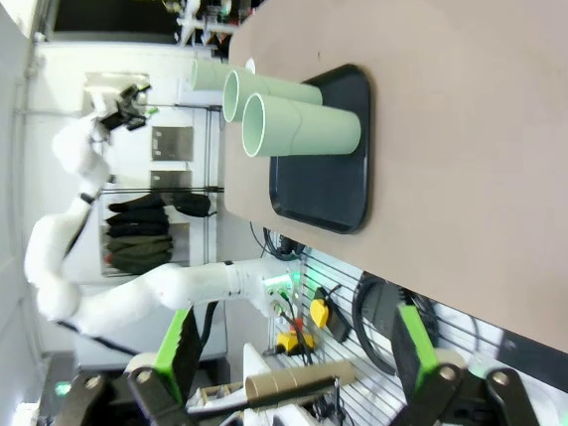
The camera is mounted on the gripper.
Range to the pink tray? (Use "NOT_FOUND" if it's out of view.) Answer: NOT_FOUND
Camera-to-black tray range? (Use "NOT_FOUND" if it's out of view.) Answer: 64.9 centimetres
